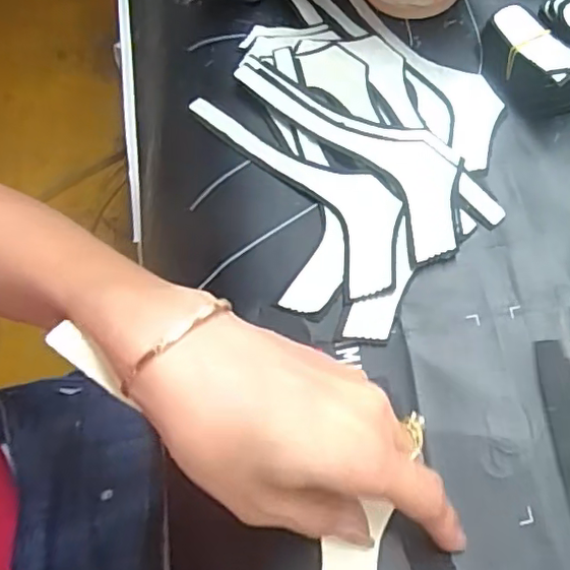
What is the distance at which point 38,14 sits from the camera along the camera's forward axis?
58.75 inches

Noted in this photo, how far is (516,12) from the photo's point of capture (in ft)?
1.133

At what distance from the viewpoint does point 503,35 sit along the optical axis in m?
0.347

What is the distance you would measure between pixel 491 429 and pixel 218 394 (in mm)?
142

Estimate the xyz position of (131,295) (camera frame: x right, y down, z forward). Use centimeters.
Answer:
(-5.7, 0.1, 26.1)

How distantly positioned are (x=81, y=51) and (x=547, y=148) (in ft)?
4.470

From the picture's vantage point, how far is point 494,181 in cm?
34.6

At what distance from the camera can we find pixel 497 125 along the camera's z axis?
0.357 m

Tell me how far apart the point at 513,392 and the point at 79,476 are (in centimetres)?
28.1

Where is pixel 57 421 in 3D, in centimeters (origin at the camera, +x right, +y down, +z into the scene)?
(-14.1, 8.2, 46.0)

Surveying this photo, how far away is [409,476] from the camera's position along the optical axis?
0.252m

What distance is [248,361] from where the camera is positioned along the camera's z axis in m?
0.247

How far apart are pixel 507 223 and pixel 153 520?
28.9 centimetres

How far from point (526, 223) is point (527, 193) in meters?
0.021

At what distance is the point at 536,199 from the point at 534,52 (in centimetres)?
9.6

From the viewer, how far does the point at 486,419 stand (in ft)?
0.989

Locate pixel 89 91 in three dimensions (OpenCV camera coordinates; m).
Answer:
(-0.447, -0.468, 1.472)

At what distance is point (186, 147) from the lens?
41.7 cm
